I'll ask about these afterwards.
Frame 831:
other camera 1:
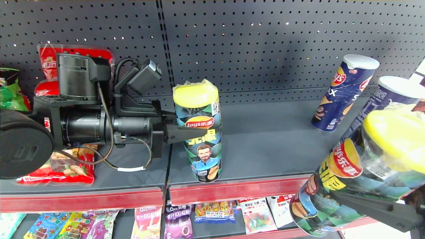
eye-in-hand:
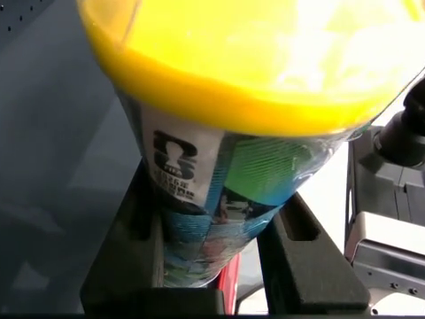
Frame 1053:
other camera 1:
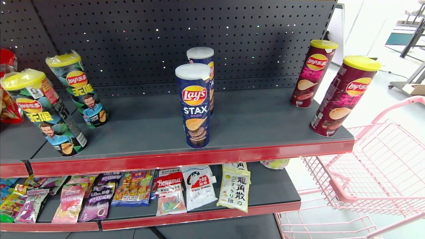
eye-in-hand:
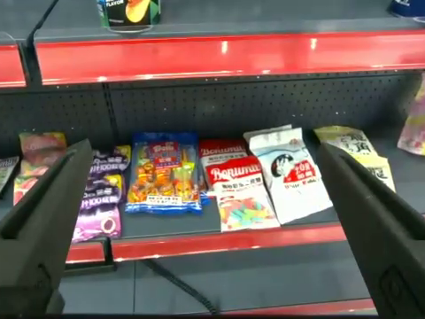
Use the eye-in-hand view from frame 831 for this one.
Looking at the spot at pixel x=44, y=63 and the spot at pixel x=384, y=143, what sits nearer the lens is the spot at pixel x=44, y=63.
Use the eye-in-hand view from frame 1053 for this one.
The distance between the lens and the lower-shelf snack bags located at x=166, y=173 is 66.6 centimetres.
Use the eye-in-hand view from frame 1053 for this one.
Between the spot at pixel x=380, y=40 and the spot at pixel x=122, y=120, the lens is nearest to the spot at pixel x=380, y=40.
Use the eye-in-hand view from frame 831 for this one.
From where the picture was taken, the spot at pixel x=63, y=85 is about 30.8 centimetres away.
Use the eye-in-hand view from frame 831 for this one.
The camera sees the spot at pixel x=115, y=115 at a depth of 29.7 centimetres.
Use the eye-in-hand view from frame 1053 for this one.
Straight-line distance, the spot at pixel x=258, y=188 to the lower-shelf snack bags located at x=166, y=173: 20.9 centimetres.
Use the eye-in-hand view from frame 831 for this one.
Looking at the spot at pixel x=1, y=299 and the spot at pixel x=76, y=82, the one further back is the spot at pixel x=76, y=82.
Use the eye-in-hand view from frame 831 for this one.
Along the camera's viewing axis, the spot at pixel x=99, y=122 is 28.7 centimetres out.
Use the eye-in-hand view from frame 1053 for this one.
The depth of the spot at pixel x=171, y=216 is 62.3 centimetres.
